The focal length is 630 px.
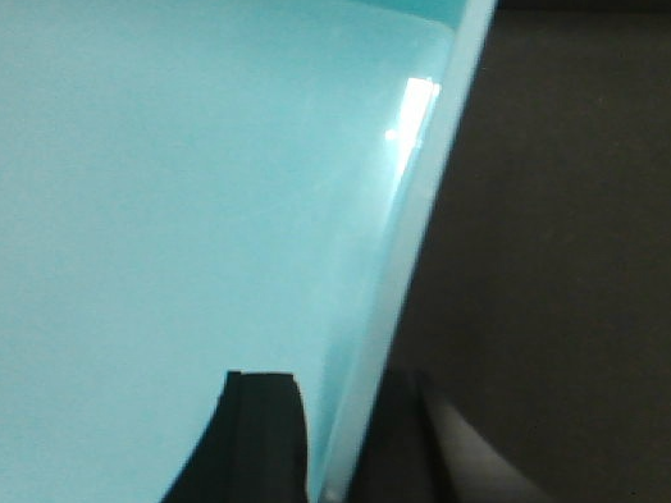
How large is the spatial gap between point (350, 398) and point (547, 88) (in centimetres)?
67.4

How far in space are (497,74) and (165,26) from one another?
583 millimetres

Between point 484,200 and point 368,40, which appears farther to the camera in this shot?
point 484,200

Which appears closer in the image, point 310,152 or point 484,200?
point 310,152

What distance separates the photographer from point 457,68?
11.7 centimetres

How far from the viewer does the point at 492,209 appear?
1.984 feet

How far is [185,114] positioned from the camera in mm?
202

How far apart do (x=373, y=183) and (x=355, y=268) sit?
26 mm

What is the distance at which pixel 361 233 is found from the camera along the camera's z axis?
19.0 centimetres

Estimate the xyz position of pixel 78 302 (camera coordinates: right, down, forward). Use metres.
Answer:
(-0.080, 0.016, 0.198)

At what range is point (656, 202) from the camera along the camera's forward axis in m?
0.578

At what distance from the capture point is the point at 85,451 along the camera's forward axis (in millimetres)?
190

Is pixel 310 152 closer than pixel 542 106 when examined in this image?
Yes

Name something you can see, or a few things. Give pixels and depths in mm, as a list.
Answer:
- blue bin (131, 200): 200 mm

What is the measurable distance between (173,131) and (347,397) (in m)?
0.134

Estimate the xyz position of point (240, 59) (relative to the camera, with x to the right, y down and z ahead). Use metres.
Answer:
(-0.031, -0.062, 0.202)

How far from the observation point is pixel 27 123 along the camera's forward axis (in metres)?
0.211

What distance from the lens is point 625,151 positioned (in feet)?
2.047
